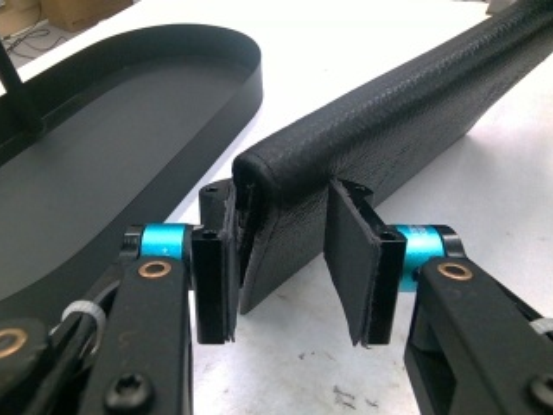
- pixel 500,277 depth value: 17.2 cm
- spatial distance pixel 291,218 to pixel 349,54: 27.3 cm
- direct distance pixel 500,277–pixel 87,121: 28.1 cm
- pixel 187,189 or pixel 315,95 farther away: pixel 315,95
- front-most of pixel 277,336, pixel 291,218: pixel 291,218
